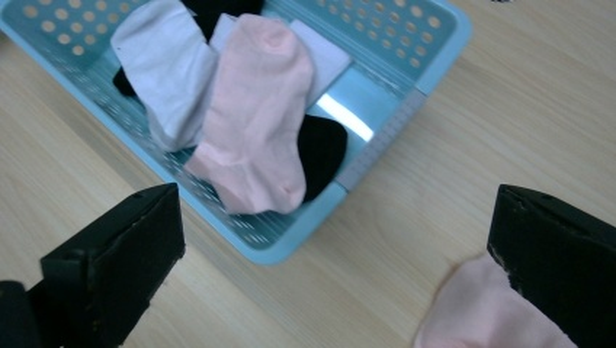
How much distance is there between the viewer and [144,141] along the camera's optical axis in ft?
0.747

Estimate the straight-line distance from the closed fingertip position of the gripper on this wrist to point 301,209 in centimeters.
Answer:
15.0

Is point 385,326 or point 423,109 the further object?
point 423,109

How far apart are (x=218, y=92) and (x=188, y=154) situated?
0.065m

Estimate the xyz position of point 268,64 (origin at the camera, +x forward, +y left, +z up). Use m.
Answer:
(0.269, 0.034, 0.093)

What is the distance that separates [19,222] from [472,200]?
39.4 cm

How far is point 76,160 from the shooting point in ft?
0.951

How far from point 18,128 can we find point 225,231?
0.272 m

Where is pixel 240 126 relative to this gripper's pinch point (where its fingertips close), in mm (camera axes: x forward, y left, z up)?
(135, 61, 43)

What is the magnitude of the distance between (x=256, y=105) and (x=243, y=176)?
0.061 metres

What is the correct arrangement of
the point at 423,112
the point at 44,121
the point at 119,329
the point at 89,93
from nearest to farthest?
the point at 119,329
the point at 89,93
the point at 423,112
the point at 44,121

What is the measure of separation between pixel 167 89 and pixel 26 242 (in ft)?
0.602

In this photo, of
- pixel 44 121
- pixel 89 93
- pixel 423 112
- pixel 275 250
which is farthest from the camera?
pixel 44 121

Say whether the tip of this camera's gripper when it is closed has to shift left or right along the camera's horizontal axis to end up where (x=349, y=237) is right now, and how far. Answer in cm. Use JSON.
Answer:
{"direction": "right", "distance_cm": 2.5}

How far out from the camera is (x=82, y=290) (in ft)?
0.175

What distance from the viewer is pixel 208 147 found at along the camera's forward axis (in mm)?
247

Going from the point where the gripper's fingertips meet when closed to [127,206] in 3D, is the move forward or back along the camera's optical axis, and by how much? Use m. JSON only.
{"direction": "back", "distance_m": 0.040}

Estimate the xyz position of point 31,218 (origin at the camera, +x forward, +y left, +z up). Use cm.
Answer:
(28.0, 24.6, -4.0)

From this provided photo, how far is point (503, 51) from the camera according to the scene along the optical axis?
0.291 meters

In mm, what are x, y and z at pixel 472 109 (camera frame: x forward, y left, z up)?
(279, -147, 57)

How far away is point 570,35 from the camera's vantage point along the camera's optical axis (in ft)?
0.956

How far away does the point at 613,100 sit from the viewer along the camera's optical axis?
0.898 feet

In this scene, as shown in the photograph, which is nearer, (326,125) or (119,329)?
(119,329)

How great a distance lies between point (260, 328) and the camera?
0.245 m

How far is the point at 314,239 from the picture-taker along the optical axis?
0.849 feet

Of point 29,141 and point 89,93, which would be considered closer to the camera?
point 89,93

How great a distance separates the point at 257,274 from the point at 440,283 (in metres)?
0.145
